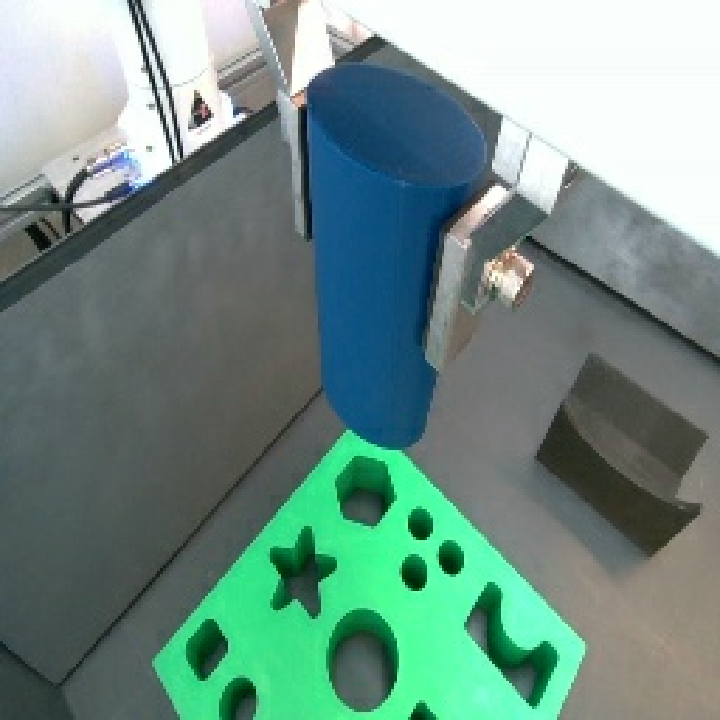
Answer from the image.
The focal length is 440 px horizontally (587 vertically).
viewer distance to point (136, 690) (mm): 359
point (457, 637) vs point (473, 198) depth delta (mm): 209
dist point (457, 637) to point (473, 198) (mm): 285
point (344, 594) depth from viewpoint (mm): 345
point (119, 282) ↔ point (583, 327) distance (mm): 513
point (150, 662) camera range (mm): 368
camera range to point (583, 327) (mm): 539
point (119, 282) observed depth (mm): 382
